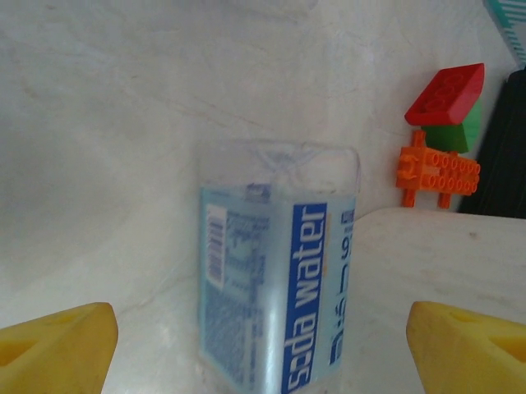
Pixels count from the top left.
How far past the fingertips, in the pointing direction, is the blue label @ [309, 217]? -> 32 mm
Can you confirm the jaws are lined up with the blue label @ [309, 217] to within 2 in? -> yes
